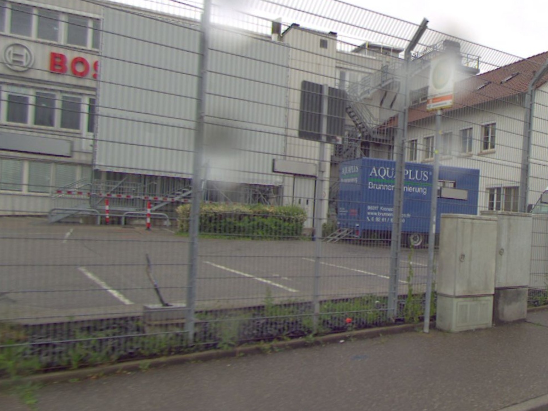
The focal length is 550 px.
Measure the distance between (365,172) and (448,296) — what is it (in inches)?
459

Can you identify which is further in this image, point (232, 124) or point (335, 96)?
point (335, 96)

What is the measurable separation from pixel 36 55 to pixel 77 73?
308 mm

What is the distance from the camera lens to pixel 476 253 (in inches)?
260

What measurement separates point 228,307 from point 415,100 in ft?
10.4

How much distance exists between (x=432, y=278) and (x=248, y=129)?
9.07 feet

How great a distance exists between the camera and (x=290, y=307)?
640 centimetres

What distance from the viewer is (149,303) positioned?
5.74m

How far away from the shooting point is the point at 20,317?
4.98 metres

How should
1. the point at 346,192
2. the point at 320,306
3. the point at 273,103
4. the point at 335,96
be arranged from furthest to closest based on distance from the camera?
the point at 346,192, the point at 320,306, the point at 335,96, the point at 273,103

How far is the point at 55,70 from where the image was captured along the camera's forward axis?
4.70m

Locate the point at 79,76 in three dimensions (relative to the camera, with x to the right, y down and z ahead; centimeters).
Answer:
(-154, -100, 482)

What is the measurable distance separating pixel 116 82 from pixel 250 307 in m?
2.63

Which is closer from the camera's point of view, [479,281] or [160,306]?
[160,306]

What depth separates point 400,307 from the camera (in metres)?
6.77

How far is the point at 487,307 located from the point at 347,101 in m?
3.06

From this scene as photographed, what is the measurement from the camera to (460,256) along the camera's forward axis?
21.1 feet

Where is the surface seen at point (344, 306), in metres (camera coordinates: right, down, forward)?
(0.85, 1.17, 6.58)

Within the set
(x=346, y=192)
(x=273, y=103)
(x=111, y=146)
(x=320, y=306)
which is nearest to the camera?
(x=273, y=103)

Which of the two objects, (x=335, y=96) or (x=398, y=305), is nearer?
(x=335, y=96)

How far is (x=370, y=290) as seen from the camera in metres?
7.77

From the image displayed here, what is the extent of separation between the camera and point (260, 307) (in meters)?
6.20

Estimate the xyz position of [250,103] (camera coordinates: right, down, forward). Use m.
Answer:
(-0.21, -0.96, 5.56)
